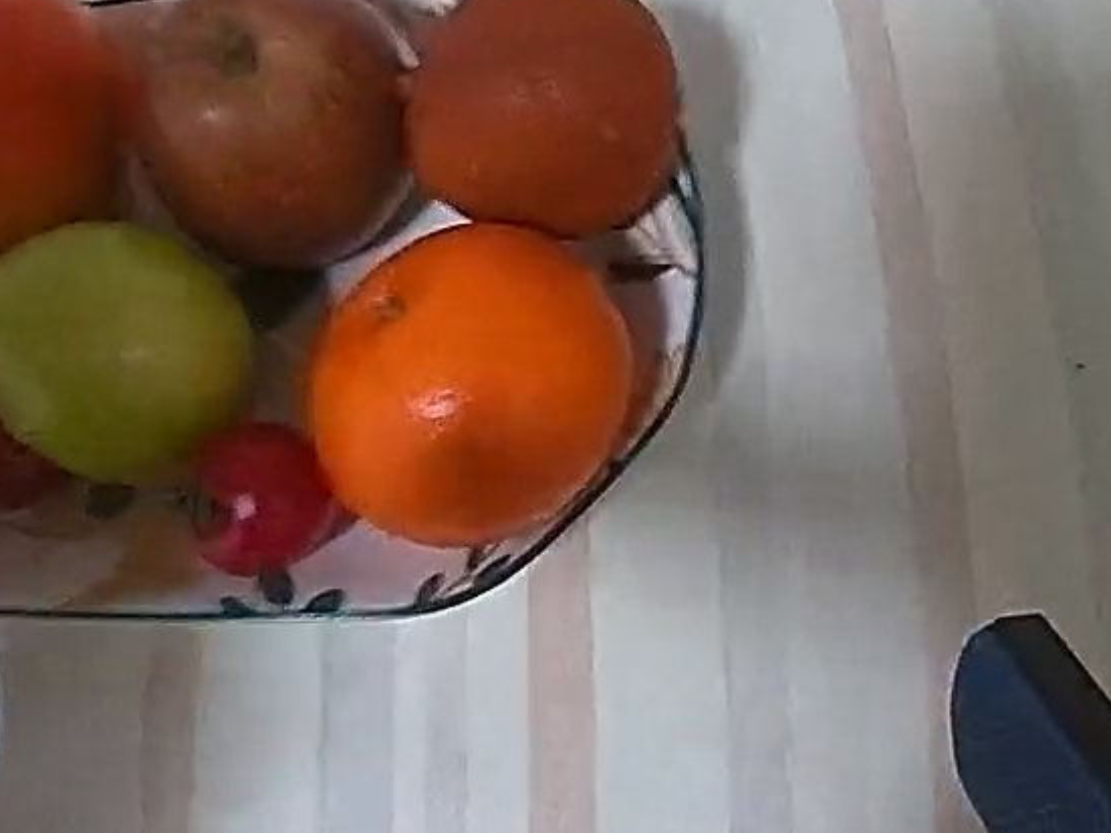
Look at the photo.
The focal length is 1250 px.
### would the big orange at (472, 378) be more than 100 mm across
No.

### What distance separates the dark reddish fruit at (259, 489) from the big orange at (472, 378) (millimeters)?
Between the dark reddish fruit at (259, 489) and the big orange at (472, 378), the distance is 53 mm.

